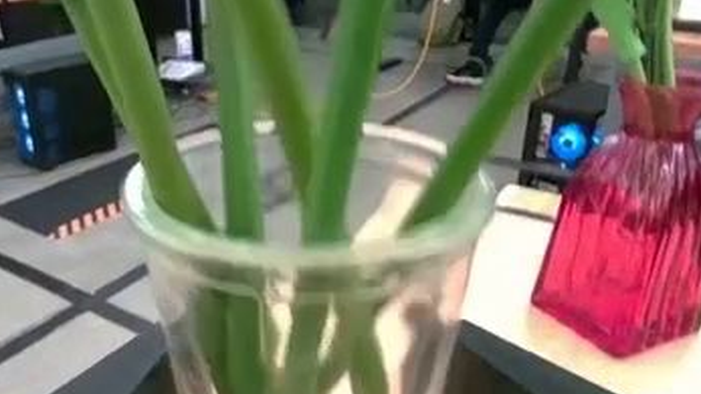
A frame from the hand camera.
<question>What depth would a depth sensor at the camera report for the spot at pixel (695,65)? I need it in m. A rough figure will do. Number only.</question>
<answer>1.67</answer>
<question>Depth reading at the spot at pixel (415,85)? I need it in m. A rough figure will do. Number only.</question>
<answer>4.27</answer>
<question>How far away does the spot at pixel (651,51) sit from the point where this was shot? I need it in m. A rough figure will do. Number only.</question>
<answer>0.27</answer>
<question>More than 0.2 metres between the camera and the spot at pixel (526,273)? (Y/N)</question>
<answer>Y</answer>
